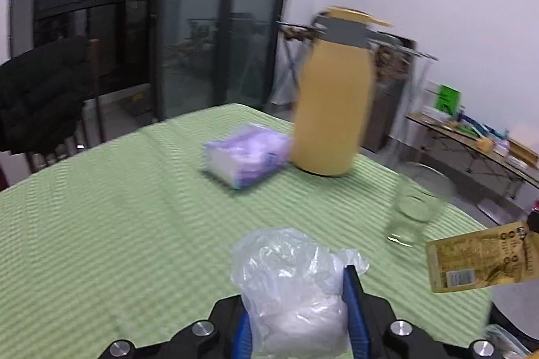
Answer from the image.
Q1. I need the image direction: is the purple tissue pack up or down from the tall yellow jug in this shot?
A: up
B: down
A1. B: down

Q2. Is the purple tissue pack less than 8 inches wide from edge to edge?
A: No
B: Yes
A2. B: Yes

Q3. The tall yellow jug stays put; if you carried the purple tissue pack there, would you move it right or left across the image?
A: left
B: right
A3. B: right

